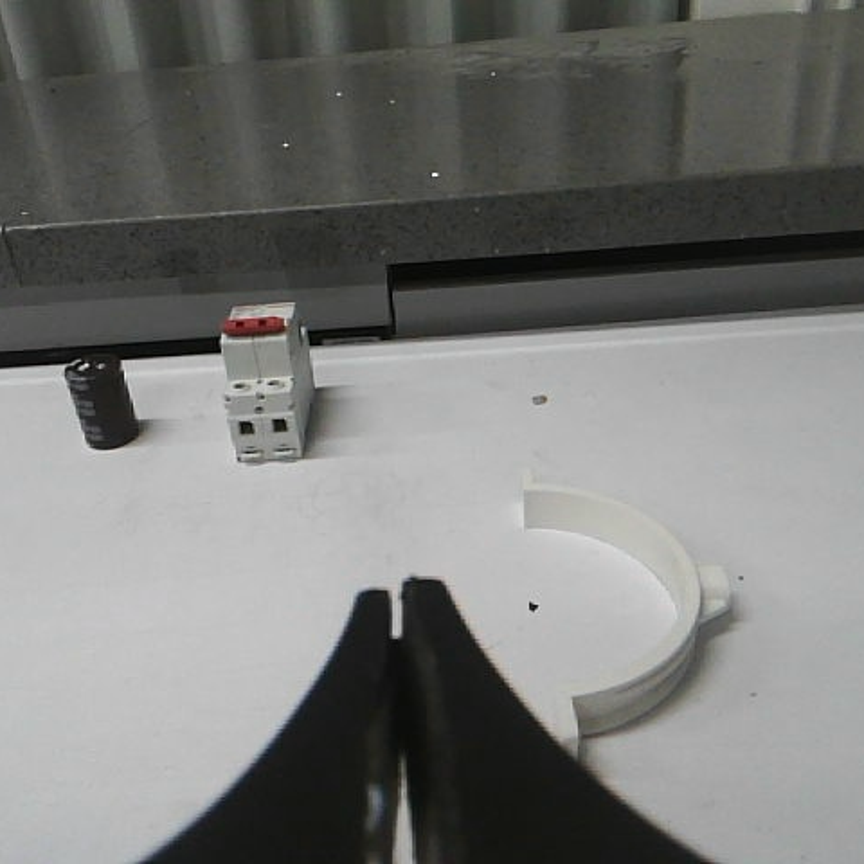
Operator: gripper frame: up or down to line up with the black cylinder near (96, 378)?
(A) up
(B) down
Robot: (B) down
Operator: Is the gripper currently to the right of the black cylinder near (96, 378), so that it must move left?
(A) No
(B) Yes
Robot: (B) Yes
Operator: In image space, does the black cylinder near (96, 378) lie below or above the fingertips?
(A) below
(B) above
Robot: (B) above
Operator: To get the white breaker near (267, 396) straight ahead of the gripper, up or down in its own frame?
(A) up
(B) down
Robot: (B) down
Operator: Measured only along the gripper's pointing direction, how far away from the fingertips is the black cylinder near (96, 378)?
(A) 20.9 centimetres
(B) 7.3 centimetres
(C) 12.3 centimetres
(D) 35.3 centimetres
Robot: (D) 35.3 centimetres
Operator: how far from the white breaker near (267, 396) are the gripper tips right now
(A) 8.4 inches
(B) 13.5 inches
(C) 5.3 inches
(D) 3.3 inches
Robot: (B) 13.5 inches
